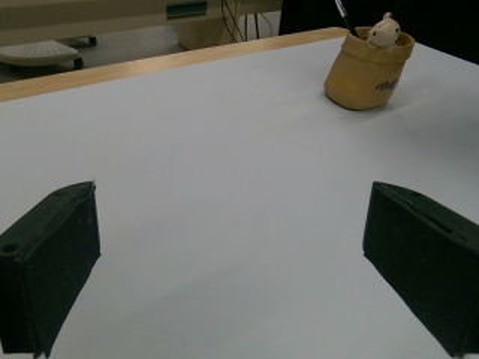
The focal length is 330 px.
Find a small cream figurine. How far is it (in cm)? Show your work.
Location: (383, 33)
Opposite edges: (376, 25), (394, 43)
Span in pixels = √((394 − 376)² + (43 − 25)²) = 25 px
Real span ≈ 2.7 cm
Distance = focal length × real span ÷ span in pixels = 330 × 2.7 ÷ 25 = 35.6 cm
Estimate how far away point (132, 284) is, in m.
0.21
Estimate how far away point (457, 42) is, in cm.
91.2
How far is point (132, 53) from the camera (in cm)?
203.1
